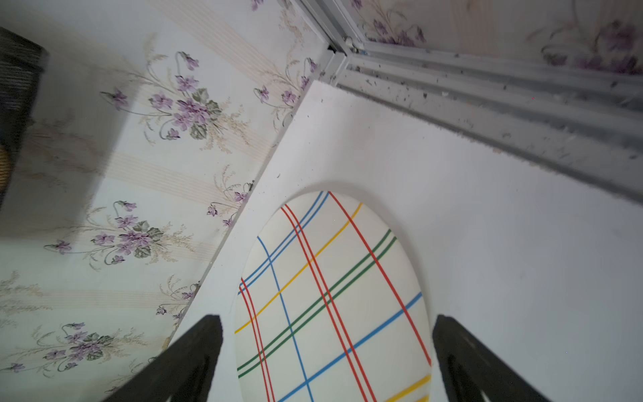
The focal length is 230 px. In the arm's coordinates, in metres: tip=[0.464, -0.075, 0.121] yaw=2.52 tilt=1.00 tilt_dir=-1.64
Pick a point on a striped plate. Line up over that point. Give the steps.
Striped plate: at (345, 345)
Where the gripper would land: (415, 308)
Gap right in the image ~ -0.067 m
Gap up in the image ~ -0.033 m
Image right, in the arm's axes = (cos(yaw), sin(yaw)) = (cos(2.52), sin(2.52)) = (-0.813, 0.582)
Image up, in the arm's axes = (-sin(yaw), cos(yaw)) = (-0.582, -0.813)
Move = gap right * image right + gap up * image up = -0.067 * (-0.813, 0.582) + (-0.033) * (-0.582, -0.813) = (0.074, -0.012) m
Goal = tip + move = (0.464, -0.075) + (0.074, -0.012) = (0.538, -0.087) m
Distance to move = sqrt(0.074**2 + (-0.012)**2) = 0.075 m
Already lined up (within 0.02 m)? 0.075 >= 0.02, so no
